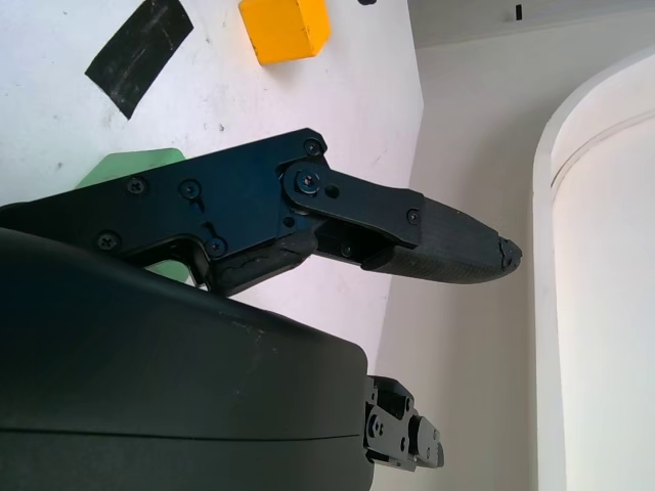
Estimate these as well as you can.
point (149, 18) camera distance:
0.222 m
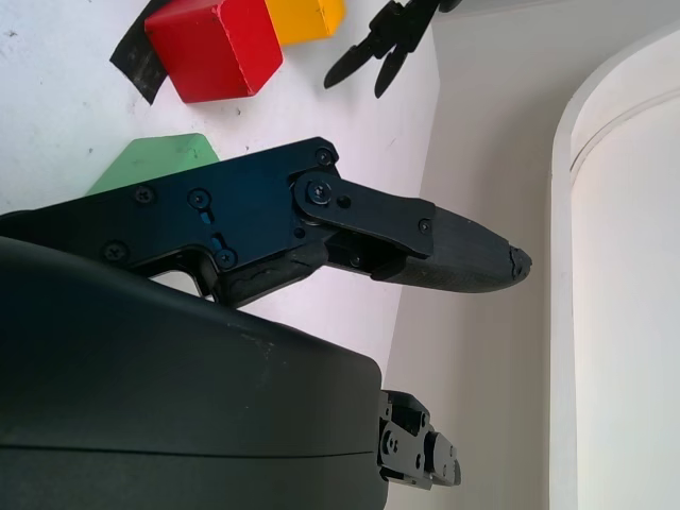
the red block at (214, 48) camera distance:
0.211 m
